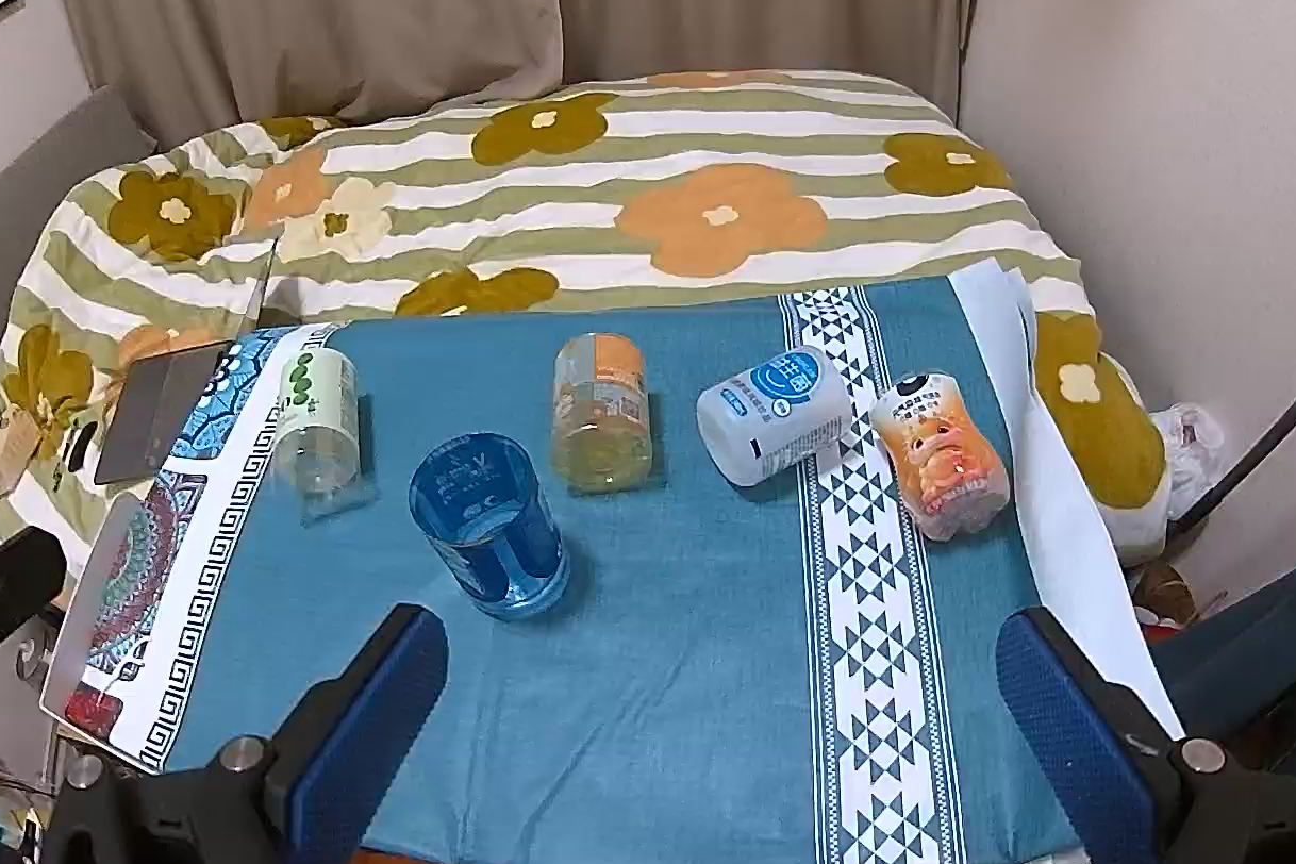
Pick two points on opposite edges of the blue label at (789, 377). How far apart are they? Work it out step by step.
Actual size ~ 3.8 cm
Endpoints: (750, 377), (817, 377)
Size in pixels = 817 - 750 = 67 px
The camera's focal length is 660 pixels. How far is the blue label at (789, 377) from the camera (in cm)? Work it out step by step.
Distance from the camera = focal length * actual size / size in pixels = 660 * 3.8 / 67 = 37.4 cm
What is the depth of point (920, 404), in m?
0.353
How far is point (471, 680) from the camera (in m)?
0.315
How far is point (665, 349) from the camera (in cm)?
47.0
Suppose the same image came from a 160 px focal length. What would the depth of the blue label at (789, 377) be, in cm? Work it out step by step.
Distance from the camera = focal length * actual size / size in pixels = 160 * 3.8 / 67 = 9.1 cm
